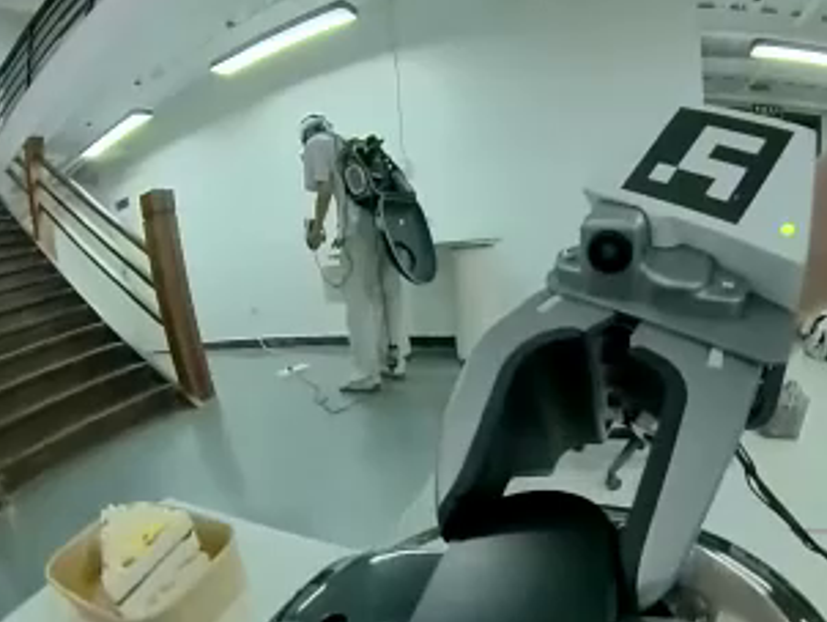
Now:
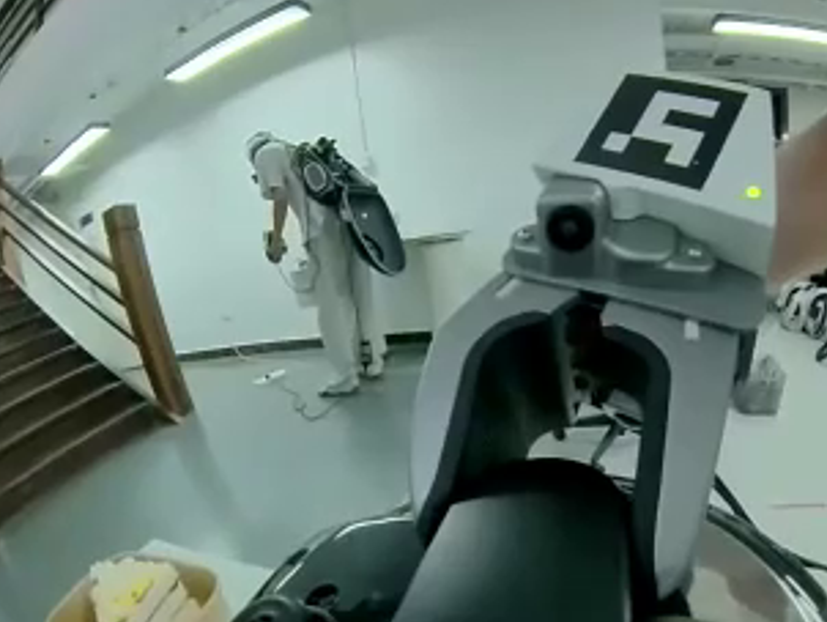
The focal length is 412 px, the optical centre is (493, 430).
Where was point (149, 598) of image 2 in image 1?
[159, 543]
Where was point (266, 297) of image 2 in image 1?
[296, 292]
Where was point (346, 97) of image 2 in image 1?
[387, 100]
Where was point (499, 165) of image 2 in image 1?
[534, 176]
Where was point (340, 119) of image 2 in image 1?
[382, 120]
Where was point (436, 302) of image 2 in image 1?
[463, 309]
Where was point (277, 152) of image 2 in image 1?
[326, 144]
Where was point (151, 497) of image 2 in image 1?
[166, 476]
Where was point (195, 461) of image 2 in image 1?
[213, 446]
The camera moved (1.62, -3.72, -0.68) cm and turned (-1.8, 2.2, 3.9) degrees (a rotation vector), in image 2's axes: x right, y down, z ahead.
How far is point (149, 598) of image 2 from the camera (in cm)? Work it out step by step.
Same point in image 1: (159, 543)
Lens distortion: too large to triangulate
Estimated depth ≈ 24.7 cm
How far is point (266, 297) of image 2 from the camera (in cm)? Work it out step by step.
Same point in image 1: (296, 292)
Lens distortion: too large to triangulate
Estimated depth ≈ 315.9 cm
